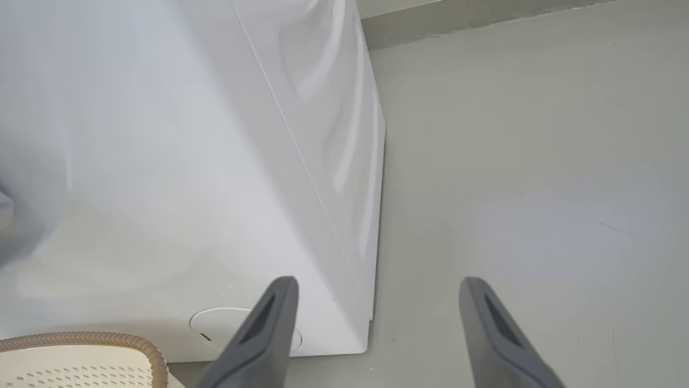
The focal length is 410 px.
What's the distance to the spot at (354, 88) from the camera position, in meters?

0.485 m

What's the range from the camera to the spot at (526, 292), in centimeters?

42.2 cm

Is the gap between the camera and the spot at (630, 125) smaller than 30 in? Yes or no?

yes

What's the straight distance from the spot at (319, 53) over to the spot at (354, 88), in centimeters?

12.2 cm

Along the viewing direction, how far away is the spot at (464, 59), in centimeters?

79.0 cm

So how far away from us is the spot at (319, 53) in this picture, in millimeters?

368 mm

